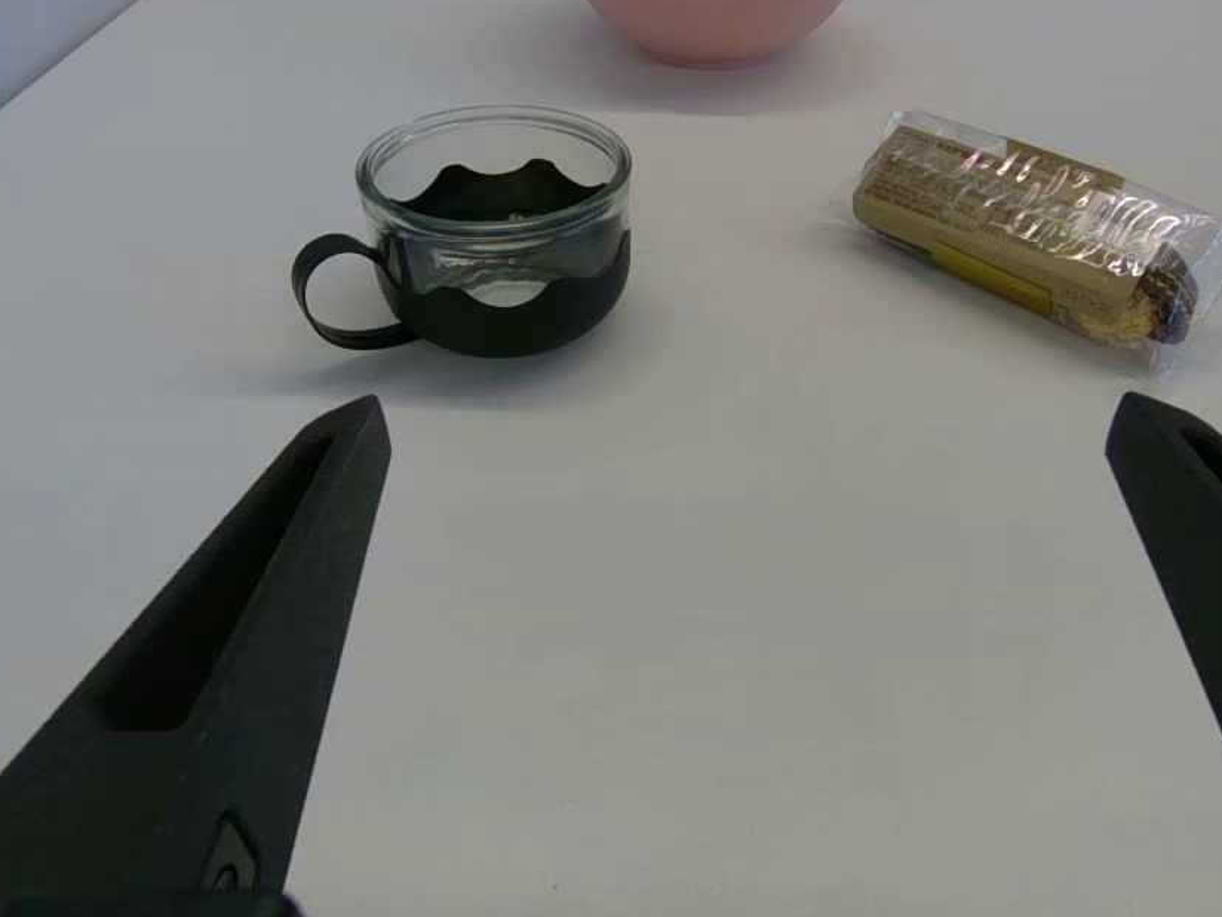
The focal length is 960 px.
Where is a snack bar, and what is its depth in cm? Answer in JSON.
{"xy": [1037, 226], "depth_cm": 29.5}
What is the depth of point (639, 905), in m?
0.17
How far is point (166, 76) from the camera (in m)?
0.44
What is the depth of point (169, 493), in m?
0.25
